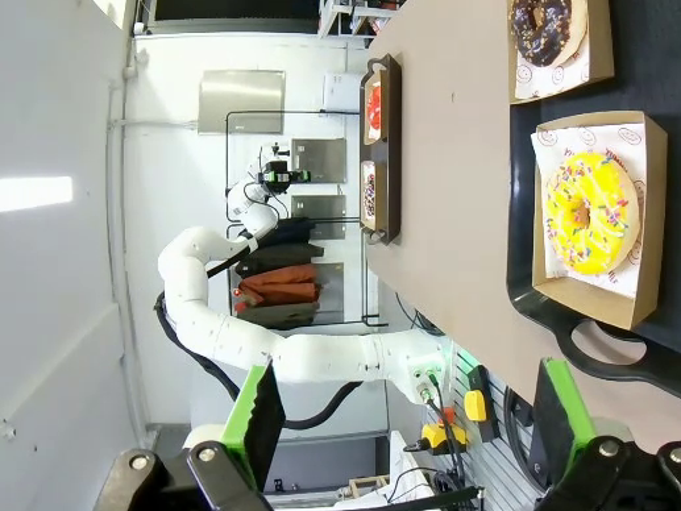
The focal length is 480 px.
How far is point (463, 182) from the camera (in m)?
0.643
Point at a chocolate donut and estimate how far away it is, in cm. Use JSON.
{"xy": [548, 17], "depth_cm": 36.2}
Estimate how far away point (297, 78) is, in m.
4.509
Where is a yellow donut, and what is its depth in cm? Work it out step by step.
Pixel: (589, 199)
Edges: (583, 152), (599, 273)
Size in the image = sqrt((599 - 583)^2 + (273 - 152)^2) = 122 px
Actual size ≈ 9.0 cm
Depth = focal length * actual size / size in the image = 480 * 9.0 / 122 = 35.4 cm
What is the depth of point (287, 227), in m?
4.450
